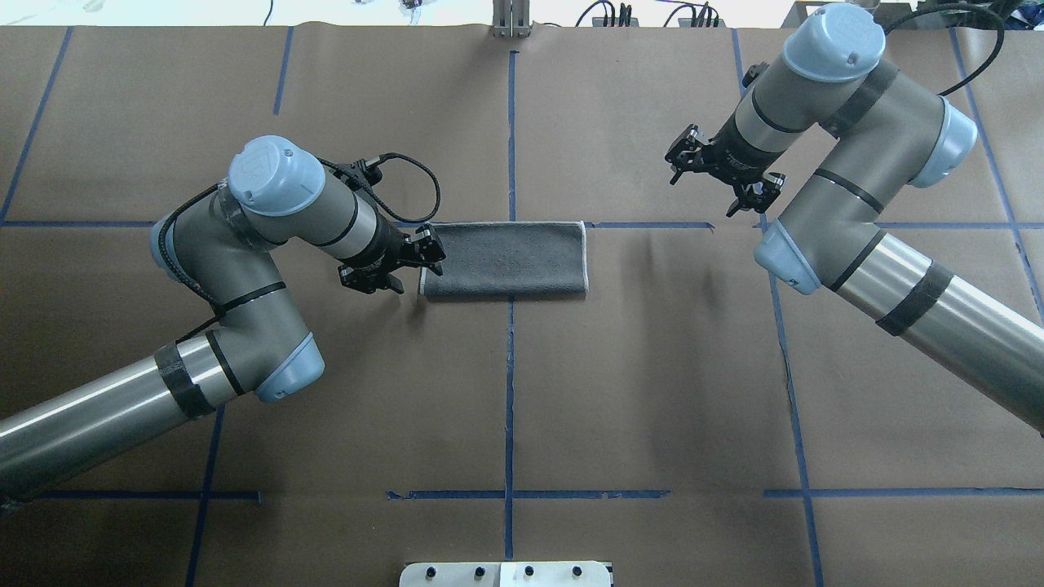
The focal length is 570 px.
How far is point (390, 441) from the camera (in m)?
0.783
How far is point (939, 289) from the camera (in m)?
0.516
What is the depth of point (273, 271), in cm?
60.0
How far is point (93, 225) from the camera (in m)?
0.891
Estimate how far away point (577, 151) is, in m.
0.945
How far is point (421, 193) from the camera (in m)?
0.918
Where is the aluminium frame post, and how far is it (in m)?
(510, 18), 0.990 m
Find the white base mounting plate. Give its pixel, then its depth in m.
(458, 573), 0.706 m
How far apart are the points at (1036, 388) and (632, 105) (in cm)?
68.5
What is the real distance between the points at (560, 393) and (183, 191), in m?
0.680
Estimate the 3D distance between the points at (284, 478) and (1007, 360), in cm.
80.8
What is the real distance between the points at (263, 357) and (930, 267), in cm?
64.6
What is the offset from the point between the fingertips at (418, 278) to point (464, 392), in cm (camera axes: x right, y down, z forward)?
7.0, 16.2, -2.9
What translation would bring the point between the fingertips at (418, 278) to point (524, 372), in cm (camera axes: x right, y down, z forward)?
15.5, 13.6, -1.7
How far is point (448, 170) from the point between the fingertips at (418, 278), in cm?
20.7
